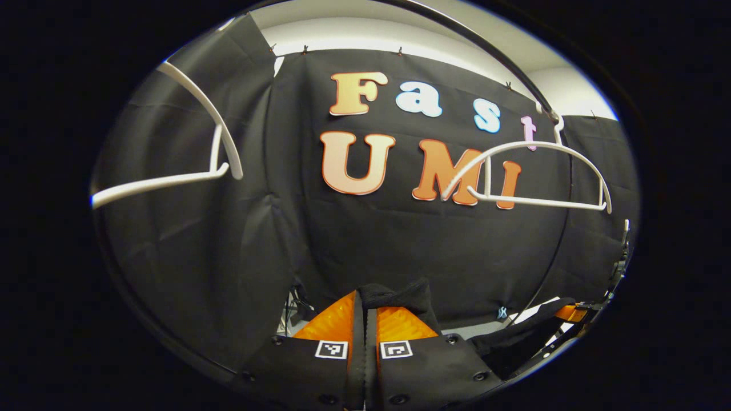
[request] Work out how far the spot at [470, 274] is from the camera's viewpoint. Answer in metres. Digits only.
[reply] 0.852
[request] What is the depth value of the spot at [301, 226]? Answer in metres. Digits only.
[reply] 0.861
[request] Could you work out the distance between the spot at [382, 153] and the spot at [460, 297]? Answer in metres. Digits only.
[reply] 1.038
